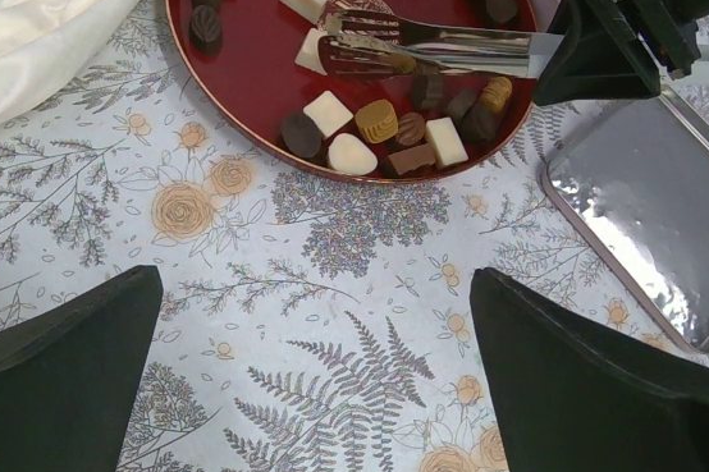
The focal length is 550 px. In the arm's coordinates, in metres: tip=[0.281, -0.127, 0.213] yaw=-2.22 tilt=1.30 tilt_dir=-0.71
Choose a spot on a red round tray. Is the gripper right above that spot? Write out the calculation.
Red round tray: pixel (259, 87)
Where the gripper would land: (245, 371)
Offset right in the picture ≈ -0.004 m
Offset up in the picture ≈ 0.198 m
Picture right, in the arm's axes = (cos(yaw), sin(yaw)) = (cos(-2.22), sin(-2.22)) = (-0.605, -0.797)
Picture up, in the arm's axes = (-sin(yaw), cos(yaw)) = (0.797, -0.605)
Move = offset right · picture right + offset up · picture up = -0.004 · (-0.605, -0.797) + 0.198 · (0.797, -0.605) = (0.160, -0.117) m
Target = tip + move = (0.281, -0.127) + (0.160, -0.117) = (0.441, -0.244) m
Length of the move = √(0.160² + (-0.117)²) = 0.198 m
Lined up (within 0.02 m)? 0.198 ≥ 0.02, so no
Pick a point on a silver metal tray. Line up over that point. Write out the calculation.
Silver metal tray: pixel (689, 225)
Where the gripper would land: (245, 371)
Offset right in the picture ≈ 0.355 m
Offset up in the picture ≈ 0.125 m
Picture right, in the arm's axes = (cos(yaw), sin(yaw)) = (cos(-2.22), sin(-2.22)) = (-0.605, -0.797)
Picture up, in the arm's axes = (-sin(yaw), cos(yaw)) = (0.797, -0.605)
Move = offset right · picture right + offset up · picture up = 0.355 · (-0.605, -0.797) + 0.125 · (0.797, -0.605) = (-0.115, -0.359) m
Target = tip + move = (0.281, -0.127) + (-0.115, -0.359) = (0.166, -0.486) m
Length of the move = √((-0.115)² + (-0.359)²) = 0.377 m
Lined up to begin with (within 0.02 m)? 0.377 ≥ 0.02, so no
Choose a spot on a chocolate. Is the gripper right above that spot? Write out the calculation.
Chocolate: pixel (206, 30)
Where the gripper would land: (245, 371)
Offset right in the picture ≈ -0.044 m
Offset up in the picture ≈ 0.230 m
Picture right, in the arm's axes = (cos(yaw), sin(yaw)) = (cos(-2.22), sin(-2.22)) = (-0.605, -0.797)
Picture up, in the arm's axes = (-sin(yaw), cos(yaw)) = (0.797, -0.605)
Move = offset right · picture right + offset up · picture up = -0.044 · (-0.605, -0.797) + 0.230 · (0.797, -0.605) = (0.210, -0.104) m
Target = tip + move = (0.281, -0.127) + (0.210, -0.104) = (0.491, -0.231) m
Length of the move = √(0.210² + (-0.104)²) = 0.234 m
Lined up (within 0.02 m)? 0.234 ≥ 0.02, so no
